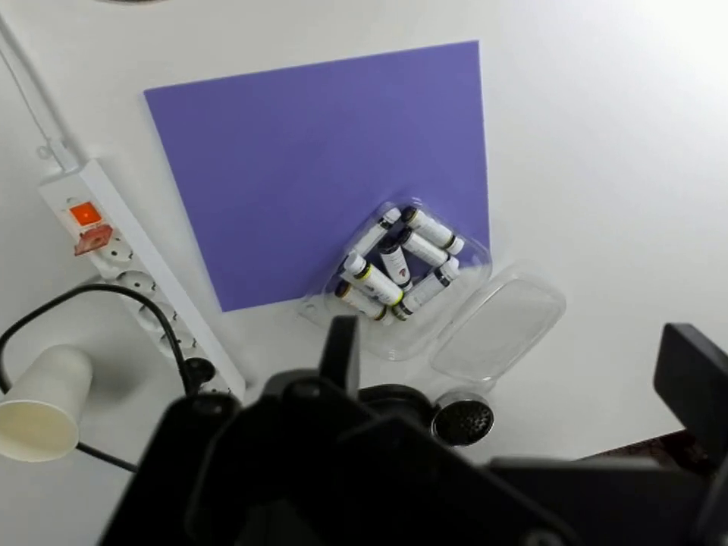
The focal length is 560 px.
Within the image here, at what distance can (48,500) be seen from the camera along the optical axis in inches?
31.32

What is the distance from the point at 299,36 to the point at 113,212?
0.247m

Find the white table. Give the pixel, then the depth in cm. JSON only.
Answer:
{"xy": [639, 167], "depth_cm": 63.3}

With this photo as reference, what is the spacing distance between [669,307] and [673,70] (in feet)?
1.088

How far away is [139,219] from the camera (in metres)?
0.601

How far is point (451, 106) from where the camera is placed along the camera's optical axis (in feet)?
1.881

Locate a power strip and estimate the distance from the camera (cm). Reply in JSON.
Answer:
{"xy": [145, 265], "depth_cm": 58.8}

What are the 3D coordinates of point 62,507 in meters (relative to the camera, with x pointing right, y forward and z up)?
(-0.416, 0.806, -0.326)

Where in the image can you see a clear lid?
(499, 327)

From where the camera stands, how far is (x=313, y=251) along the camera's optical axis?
2.104 feet

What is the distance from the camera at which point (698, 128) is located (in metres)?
0.617

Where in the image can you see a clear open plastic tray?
(400,343)

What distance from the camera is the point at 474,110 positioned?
577mm

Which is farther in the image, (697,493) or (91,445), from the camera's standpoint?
(91,445)

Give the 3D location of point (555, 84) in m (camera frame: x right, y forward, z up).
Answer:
(0.202, 0.573, 0.199)

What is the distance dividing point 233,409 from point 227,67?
488 millimetres

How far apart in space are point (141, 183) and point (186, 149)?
6.0 cm

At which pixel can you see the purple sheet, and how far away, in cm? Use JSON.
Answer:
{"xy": [299, 152], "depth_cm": 58.2}

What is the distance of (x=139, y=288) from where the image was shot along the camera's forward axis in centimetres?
61.5

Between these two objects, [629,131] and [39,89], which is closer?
[39,89]

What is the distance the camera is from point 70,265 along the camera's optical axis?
619 millimetres

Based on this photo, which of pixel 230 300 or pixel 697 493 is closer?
pixel 697 493

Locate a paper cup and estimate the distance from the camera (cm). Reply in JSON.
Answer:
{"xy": [44, 402], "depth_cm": 57.7}
